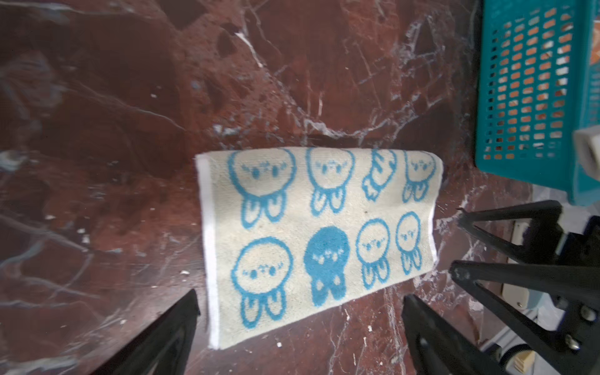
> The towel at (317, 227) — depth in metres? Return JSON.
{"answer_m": 0.19}
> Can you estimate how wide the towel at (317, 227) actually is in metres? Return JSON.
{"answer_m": 0.14}
